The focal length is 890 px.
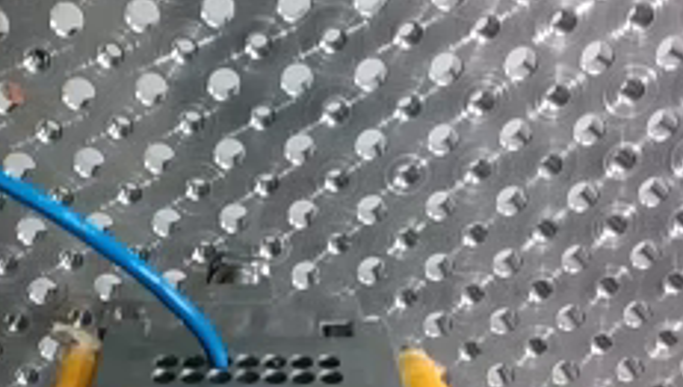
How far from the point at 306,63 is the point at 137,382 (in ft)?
0.448

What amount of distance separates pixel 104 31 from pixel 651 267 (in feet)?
0.570

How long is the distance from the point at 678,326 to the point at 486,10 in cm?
11.9

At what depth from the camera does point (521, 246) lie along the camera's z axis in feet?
0.890

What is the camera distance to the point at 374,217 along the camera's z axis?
0.263 meters

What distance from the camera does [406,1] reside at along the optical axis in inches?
9.48

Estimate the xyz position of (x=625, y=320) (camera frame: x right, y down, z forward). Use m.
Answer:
(0.086, 0.039, 0.285)

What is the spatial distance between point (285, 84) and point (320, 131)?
0.055ft

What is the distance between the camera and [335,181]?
259mm

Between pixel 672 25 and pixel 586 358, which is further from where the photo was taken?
pixel 586 358

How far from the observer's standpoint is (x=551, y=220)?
269 millimetres

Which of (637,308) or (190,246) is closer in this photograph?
(190,246)

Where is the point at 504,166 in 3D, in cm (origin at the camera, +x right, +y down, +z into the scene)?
(4.6, -0.7, 26.1)

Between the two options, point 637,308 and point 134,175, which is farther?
point 637,308

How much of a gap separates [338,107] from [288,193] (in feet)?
0.093

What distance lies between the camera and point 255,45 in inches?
9.47

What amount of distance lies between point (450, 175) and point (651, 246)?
0.066m

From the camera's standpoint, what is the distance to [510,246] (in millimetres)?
271

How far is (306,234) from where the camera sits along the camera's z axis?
0.263 m

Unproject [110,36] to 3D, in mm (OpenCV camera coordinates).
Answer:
(-61, -42, 235)

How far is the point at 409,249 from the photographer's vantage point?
268mm
